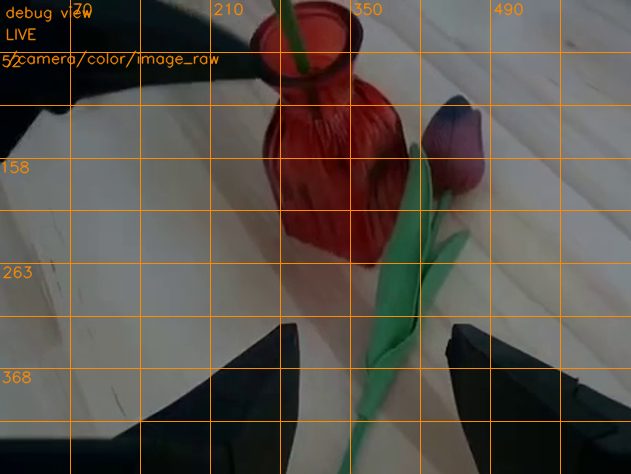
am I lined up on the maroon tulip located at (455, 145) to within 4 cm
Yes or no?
no
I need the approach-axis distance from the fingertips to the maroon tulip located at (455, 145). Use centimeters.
12.8 cm
